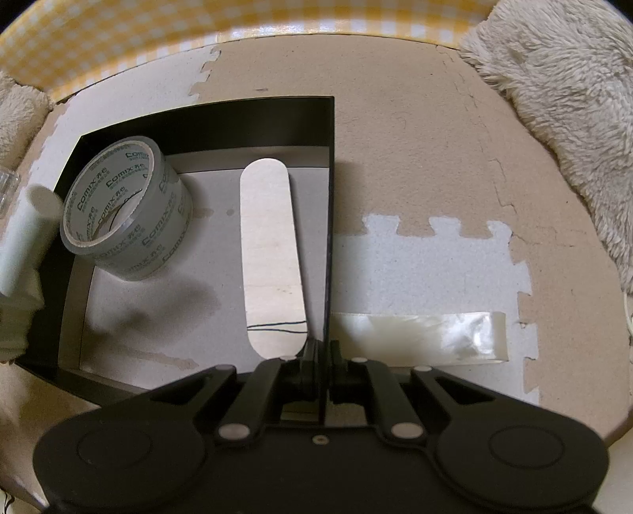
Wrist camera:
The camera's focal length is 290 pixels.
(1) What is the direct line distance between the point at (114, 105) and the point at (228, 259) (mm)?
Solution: 304
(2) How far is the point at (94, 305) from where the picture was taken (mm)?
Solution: 177
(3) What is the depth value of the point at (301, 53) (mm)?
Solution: 266
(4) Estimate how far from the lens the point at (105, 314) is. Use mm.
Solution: 175
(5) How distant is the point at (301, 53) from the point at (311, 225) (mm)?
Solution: 232
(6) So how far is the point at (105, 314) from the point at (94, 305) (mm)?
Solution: 15
